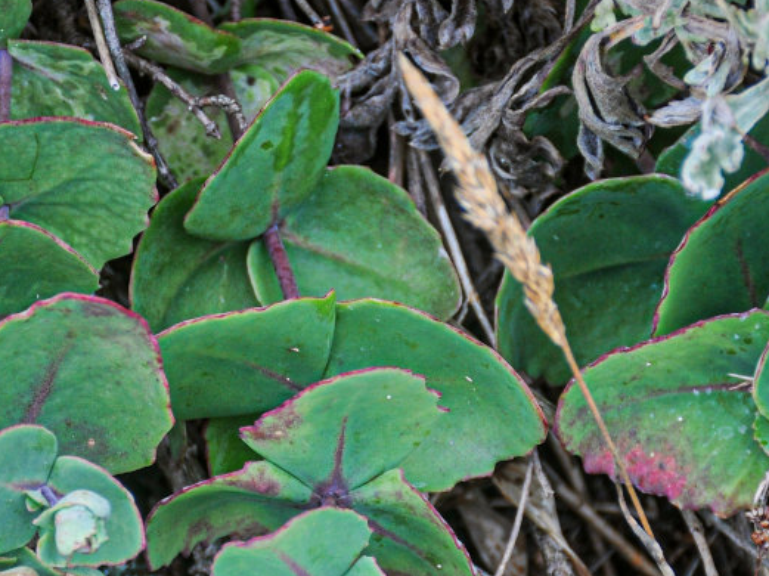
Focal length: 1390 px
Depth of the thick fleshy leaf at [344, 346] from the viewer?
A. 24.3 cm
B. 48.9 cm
A
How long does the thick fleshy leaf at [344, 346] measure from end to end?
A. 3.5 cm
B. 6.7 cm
B
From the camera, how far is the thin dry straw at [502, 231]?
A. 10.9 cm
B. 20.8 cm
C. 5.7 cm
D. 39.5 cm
B
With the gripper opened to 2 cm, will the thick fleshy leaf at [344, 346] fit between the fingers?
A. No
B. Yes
A
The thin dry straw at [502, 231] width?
0.5 cm
